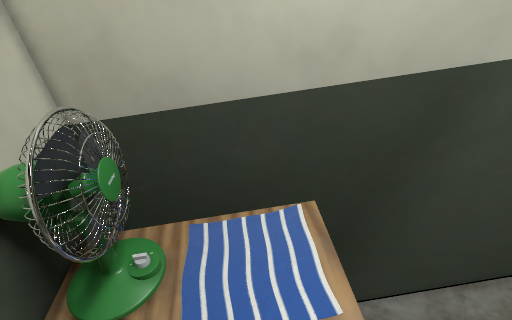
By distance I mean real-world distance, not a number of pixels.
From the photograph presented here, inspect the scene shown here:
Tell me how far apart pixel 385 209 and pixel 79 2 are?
43.73 inches

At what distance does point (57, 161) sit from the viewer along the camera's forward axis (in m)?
0.45

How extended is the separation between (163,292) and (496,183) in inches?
46.85

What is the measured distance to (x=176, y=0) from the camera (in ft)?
2.16

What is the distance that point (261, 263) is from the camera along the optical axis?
2.133 ft

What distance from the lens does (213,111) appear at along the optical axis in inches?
31.87

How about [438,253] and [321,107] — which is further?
[438,253]

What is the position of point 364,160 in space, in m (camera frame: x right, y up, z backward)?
(0.354, -0.002, -0.958)

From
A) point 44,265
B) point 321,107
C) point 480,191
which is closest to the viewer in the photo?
point 44,265

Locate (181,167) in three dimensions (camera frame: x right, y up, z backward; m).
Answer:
(-0.227, -0.023, -0.897)

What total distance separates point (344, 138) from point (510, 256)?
1.12 meters

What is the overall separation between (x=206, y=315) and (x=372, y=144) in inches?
26.86

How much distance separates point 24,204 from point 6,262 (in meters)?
0.21

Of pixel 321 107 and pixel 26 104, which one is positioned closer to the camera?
pixel 26 104

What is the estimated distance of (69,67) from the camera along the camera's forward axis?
71.0cm

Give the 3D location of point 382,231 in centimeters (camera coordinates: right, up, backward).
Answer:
(49.9, -28.2, -115.9)

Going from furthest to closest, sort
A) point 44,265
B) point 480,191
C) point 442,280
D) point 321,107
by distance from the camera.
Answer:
point 442,280, point 480,191, point 321,107, point 44,265

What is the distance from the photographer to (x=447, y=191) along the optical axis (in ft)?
3.53

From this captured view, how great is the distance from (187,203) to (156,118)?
12.37 inches

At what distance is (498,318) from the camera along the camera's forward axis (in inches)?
50.55

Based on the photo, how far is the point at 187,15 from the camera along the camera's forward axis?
67.7cm

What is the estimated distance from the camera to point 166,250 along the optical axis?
0.71 metres
